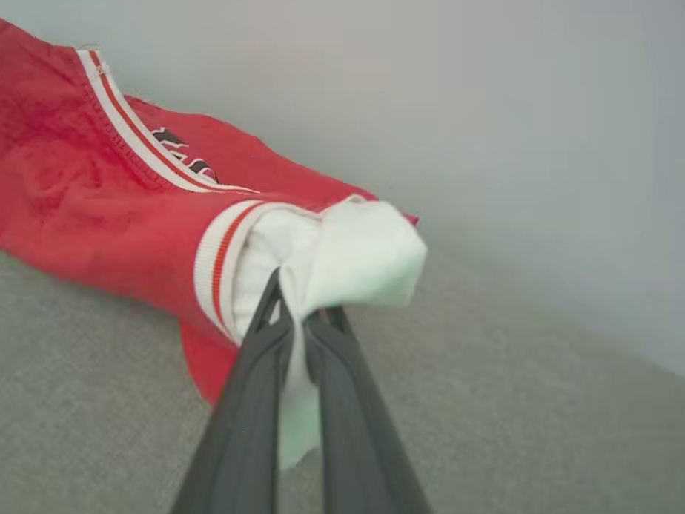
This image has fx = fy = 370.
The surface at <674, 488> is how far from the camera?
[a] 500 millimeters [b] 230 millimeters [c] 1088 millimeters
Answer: b
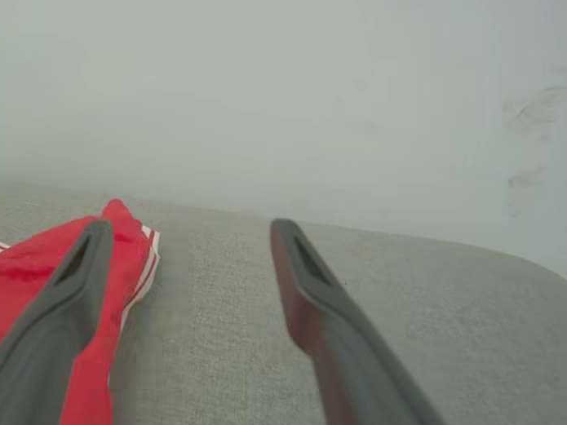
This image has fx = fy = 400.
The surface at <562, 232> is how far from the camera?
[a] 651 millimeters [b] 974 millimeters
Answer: a
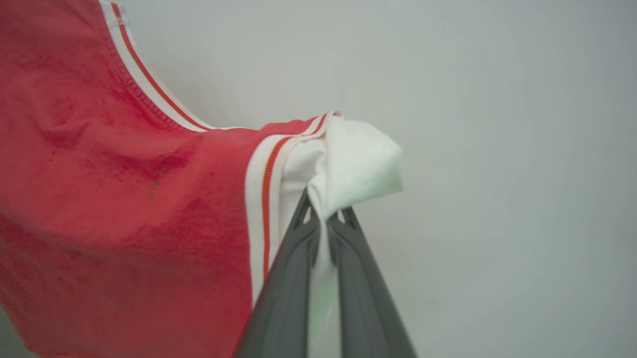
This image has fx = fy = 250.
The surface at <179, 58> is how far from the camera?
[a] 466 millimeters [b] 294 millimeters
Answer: b
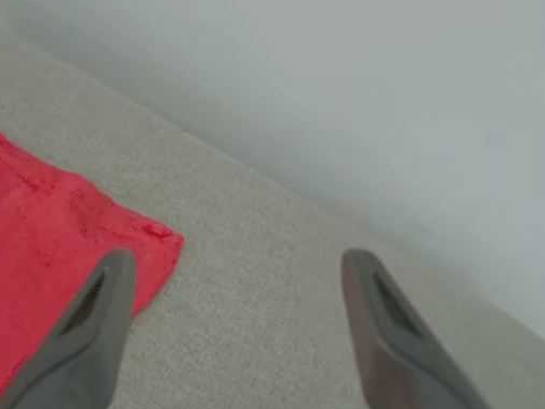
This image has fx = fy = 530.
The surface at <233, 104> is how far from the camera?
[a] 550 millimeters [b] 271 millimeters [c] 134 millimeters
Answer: a
